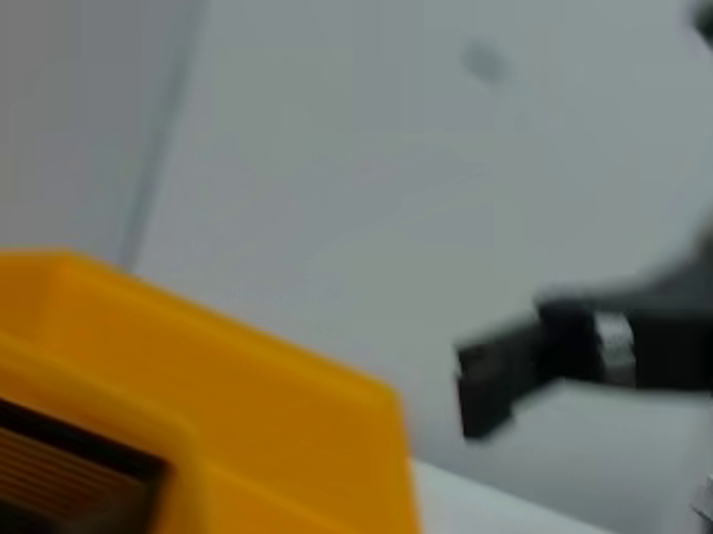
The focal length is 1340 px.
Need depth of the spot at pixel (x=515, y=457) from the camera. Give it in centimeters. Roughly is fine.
88 cm
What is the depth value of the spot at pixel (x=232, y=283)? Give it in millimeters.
909 mm
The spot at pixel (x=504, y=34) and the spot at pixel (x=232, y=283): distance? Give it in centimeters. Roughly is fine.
24 cm
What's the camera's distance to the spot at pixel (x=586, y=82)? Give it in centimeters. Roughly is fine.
85 cm
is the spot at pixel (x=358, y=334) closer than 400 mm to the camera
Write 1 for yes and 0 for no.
0
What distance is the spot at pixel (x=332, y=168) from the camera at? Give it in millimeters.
889 mm
